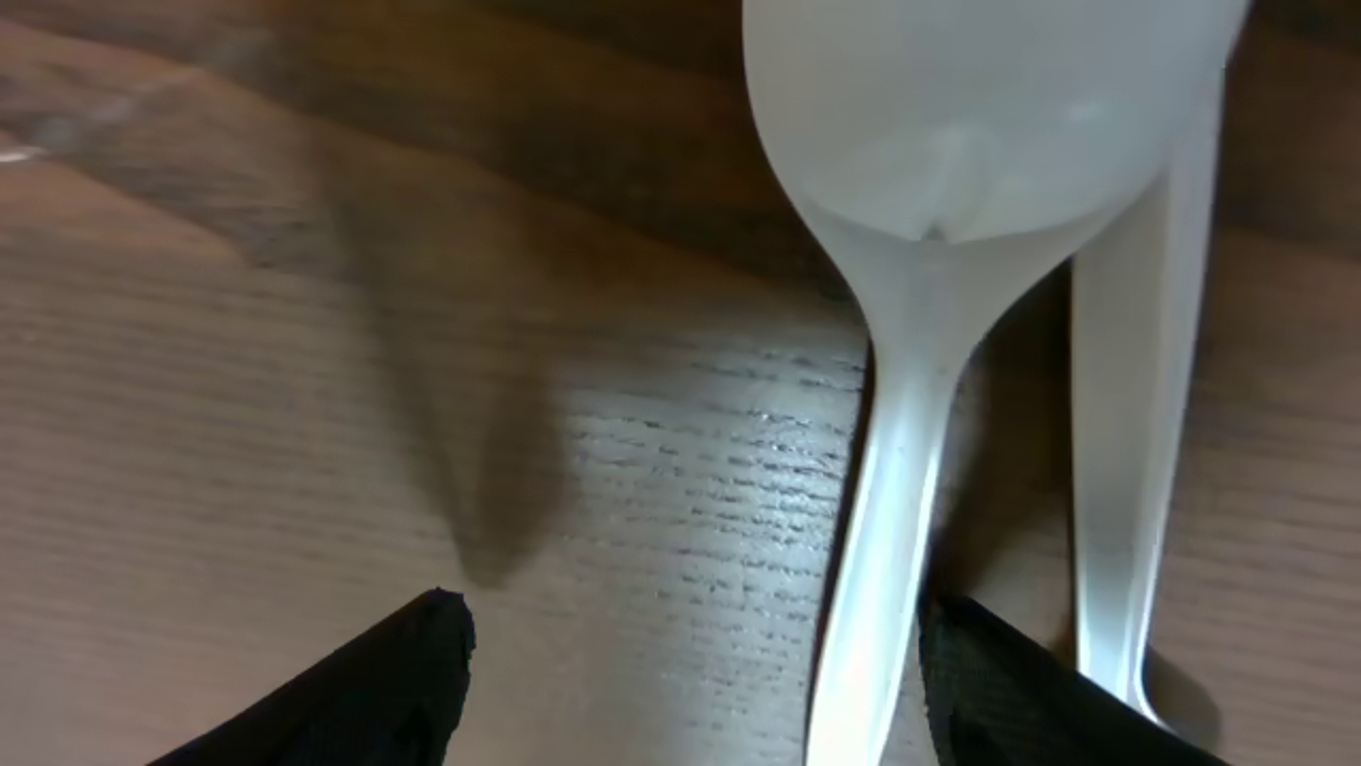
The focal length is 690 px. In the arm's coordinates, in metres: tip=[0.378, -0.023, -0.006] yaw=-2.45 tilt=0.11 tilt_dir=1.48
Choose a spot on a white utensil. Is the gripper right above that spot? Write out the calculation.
White utensil: pixel (1140, 267)
Where the gripper would land: (681, 601)
Offset right in the image ≈ 0.043 m
Offset up in the image ≈ 0.054 m
Image right, in the arm's axes = (cos(yaw), sin(yaw)) = (cos(-2.45), sin(-2.45)) = (-0.770, -0.638)
Image up, in the arm's axes = (-sin(yaw), cos(yaw)) = (0.638, -0.770)
Move = offset right * image right + offset up * image up = 0.043 * (-0.770, -0.638) + 0.054 * (0.638, -0.770) = (0.001, -0.069) m
Goal = tip + move = (0.378, -0.023) + (0.001, -0.069) = (0.379, -0.092) m
Distance to move = sqrt(0.001^2 + (-0.069)^2) = 0.069 m
Lined up (within 0.02 m)? 0.069 >= 0.02, so no
